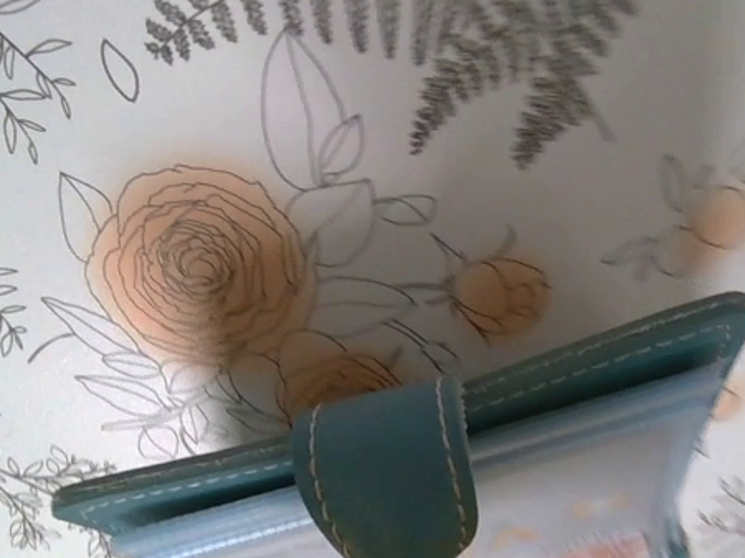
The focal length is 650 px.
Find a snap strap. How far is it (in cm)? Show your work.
Position in the image: (380, 459)
Edge pixels: (313, 515), (472, 495)
Apparent span = sqrt((472 - 313)**2 + (515 - 495)**2) = 160 px
Real span ~ 2.1 cm
Distance = focal length * real span / apparent span = 650 * 2.1 / 160 = 8.5 cm
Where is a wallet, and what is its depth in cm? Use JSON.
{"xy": [583, 430], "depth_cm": 9.6}
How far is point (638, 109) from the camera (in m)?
0.112
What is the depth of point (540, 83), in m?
0.109
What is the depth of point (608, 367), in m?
0.088
